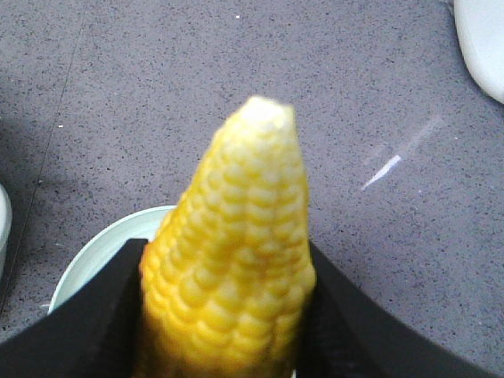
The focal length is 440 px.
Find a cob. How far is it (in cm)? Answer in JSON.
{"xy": [227, 272], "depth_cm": 8.5}
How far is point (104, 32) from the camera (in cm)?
47.5
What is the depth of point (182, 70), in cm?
46.6
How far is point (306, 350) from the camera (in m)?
0.10
